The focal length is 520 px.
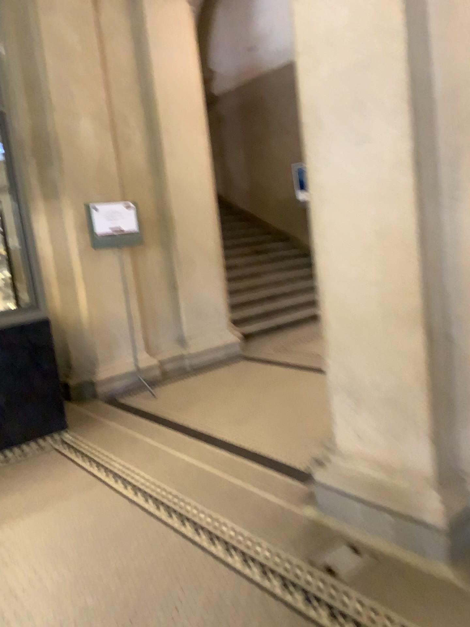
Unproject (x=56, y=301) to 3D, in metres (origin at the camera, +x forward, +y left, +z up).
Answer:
(4.98, 1.70, 0.10)

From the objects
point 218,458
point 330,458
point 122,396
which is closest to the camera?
point 330,458

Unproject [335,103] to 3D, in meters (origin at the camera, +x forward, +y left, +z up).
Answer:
(2.16, -0.41, 0.86)

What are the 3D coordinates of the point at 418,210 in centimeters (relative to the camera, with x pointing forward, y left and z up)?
(198, -69, 38)

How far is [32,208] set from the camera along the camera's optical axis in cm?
412

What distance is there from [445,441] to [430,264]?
71cm

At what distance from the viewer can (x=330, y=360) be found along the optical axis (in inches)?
96.4

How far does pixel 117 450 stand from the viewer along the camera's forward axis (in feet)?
12.2

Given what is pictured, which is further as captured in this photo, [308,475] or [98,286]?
[98,286]

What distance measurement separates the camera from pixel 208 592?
2.10m

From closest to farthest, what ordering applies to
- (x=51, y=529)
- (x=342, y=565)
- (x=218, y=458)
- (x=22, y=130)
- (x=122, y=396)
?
(x=342, y=565), (x=51, y=529), (x=218, y=458), (x=22, y=130), (x=122, y=396)

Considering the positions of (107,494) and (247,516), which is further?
(107,494)

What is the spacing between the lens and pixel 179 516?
2717mm

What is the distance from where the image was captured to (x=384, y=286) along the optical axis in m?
2.14

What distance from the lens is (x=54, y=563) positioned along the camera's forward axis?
2.43 meters

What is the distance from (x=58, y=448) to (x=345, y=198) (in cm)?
287

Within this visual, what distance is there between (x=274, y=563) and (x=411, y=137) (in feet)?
5.93

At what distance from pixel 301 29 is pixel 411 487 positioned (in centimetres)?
201

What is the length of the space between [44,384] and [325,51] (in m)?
3.15

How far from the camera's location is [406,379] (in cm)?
215

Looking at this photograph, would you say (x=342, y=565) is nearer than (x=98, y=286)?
Yes

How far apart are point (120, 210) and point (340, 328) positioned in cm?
303

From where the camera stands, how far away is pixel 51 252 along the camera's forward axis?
193 inches
